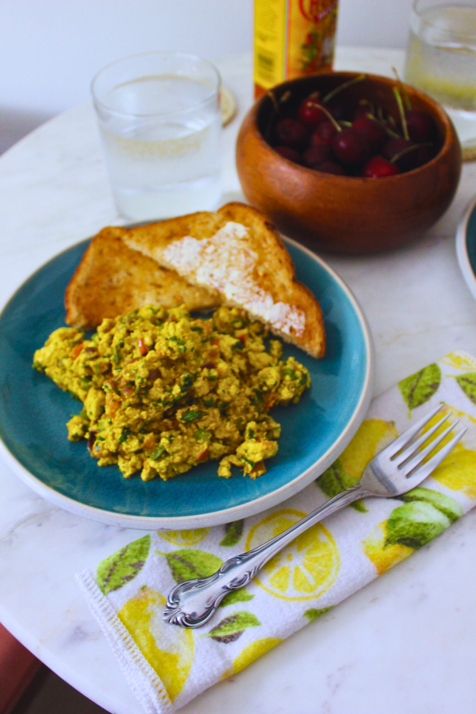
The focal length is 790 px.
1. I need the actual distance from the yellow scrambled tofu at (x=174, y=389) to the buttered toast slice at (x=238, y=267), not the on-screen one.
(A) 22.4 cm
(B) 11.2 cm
(B) 11.2 cm
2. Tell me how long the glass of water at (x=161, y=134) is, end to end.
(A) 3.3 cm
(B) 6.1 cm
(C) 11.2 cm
(C) 11.2 cm
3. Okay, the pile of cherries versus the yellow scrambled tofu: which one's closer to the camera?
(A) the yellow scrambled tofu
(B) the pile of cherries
(A) the yellow scrambled tofu
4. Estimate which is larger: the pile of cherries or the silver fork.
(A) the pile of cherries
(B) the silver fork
(B) the silver fork
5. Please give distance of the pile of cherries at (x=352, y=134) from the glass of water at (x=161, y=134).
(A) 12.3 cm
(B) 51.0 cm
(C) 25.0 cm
(A) 12.3 cm
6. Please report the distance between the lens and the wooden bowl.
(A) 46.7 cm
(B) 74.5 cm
(A) 46.7 cm
